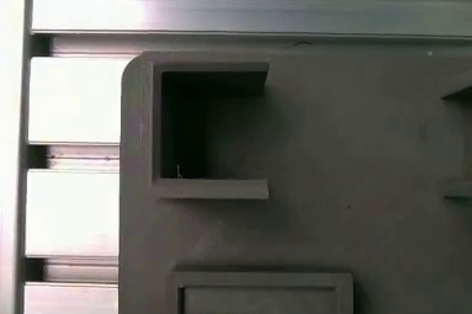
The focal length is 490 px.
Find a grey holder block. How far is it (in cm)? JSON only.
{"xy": [318, 297], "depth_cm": 15.2}
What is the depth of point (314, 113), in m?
0.164
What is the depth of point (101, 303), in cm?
17.0
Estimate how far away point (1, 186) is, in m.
0.172
